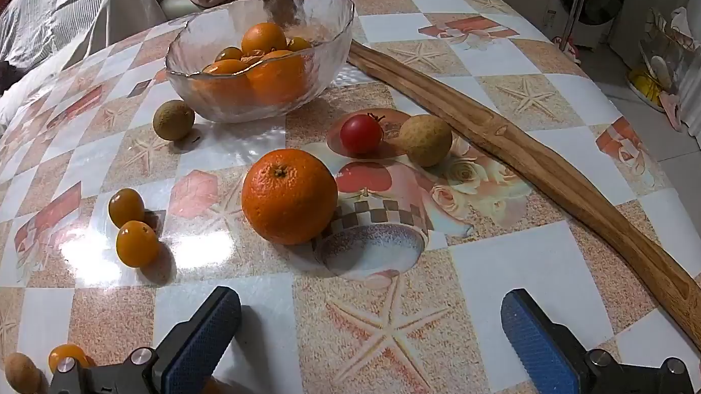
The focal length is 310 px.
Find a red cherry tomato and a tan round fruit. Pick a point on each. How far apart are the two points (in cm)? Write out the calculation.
Red cherry tomato: at (362, 134), depth ≈ 14.8 cm
Tan round fruit: at (423, 136), depth ≈ 13.8 cm
Gap in the image plane ≈ 2.8 cm
Depth gap = 14.8 - 13.8 = 1.0 cm
Straight-line distance = sqrt(gap in the image plane^2 + depth gap^2) = sqrt(2.8^2 + 1.0^2) = 3.0 cm
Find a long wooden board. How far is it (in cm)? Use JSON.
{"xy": [544, 168], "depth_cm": 13.9}
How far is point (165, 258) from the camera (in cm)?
12.2
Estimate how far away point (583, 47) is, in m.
1.483
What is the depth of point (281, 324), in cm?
10.7
